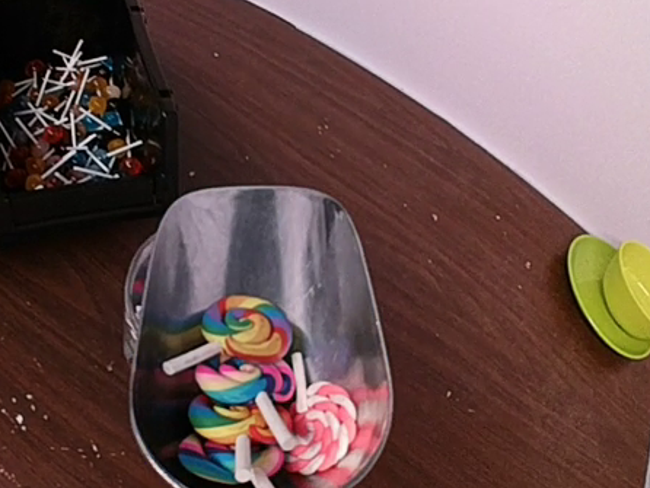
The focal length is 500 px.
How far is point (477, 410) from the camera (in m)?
0.35
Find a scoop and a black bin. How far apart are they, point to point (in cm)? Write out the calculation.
Scoop: at (283, 245), depth ≈ 14.8 cm
Black bin: at (18, 24), depth ≈ 30.3 cm
Gap in the image plane ≈ 25.5 cm
Depth gap = 30.3 − 14.8 = 15.5 cm
Straight-line distance = √(gap in the image plane² + depth gap²) = √(25.5² + 15.5²) = 29.8 cm
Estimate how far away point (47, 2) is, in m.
0.30
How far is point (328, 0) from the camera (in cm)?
53.2
